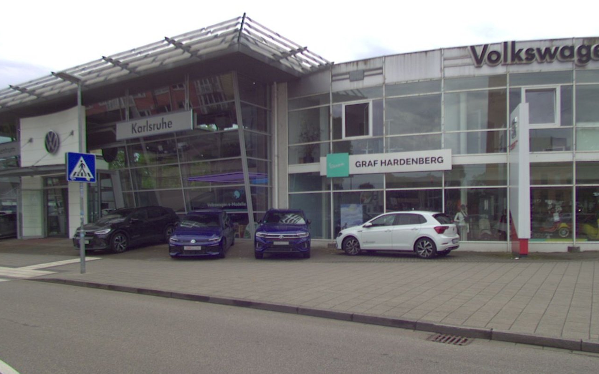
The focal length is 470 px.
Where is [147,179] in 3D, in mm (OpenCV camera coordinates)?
(-8136, -366, 25128)

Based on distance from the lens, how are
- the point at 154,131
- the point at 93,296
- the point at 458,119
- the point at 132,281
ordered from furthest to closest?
the point at 154,131, the point at 458,119, the point at 132,281, the point at 93,296

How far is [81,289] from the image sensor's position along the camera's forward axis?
1043cm

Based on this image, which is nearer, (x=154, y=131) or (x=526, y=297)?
(x=526, y=297)

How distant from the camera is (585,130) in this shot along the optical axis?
16370 mm

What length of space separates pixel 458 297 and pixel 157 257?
10.9 meters

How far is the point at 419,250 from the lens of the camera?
14.1 metres

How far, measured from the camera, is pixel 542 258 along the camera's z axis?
14464 mm

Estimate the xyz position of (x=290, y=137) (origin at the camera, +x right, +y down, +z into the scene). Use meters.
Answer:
(-0.39, -2.05, 20.44)

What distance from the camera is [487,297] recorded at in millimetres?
7971

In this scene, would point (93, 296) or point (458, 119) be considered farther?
point (458, 119)

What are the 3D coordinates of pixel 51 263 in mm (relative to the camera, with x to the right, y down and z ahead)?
(-8302, 2499, 15630)

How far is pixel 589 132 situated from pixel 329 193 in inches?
374

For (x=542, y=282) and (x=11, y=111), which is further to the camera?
(x=11, y=111)

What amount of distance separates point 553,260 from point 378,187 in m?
9.45

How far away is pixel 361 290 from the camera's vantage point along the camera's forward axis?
8812 mm

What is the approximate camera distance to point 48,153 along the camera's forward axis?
2345 cm

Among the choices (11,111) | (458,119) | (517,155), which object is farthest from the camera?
(11,111)

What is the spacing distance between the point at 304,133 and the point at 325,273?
10.4 m

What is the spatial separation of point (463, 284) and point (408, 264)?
11.7ft

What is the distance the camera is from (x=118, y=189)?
23641mm

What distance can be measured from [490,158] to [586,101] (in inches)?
236

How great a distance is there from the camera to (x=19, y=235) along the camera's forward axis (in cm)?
2327
